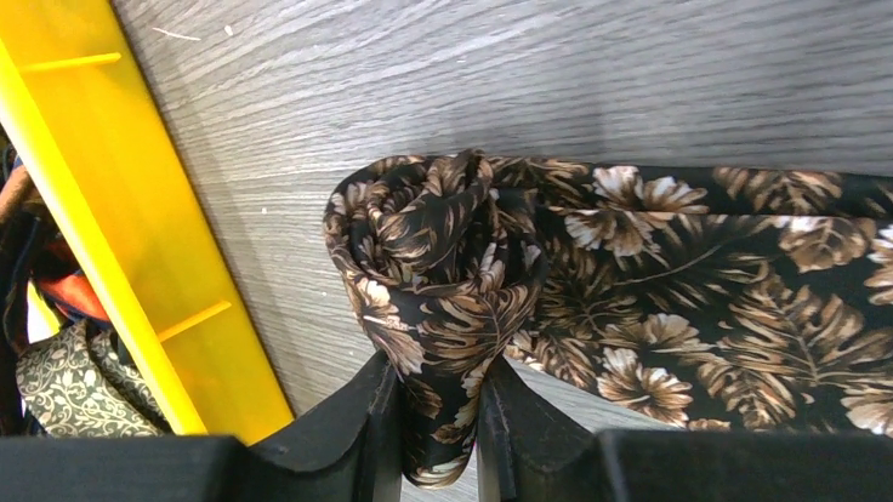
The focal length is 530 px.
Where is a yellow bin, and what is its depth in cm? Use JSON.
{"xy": [44, 47], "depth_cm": 21.0}
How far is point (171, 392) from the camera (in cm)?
25.0
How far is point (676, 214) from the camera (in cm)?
10.5
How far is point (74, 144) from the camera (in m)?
0.219
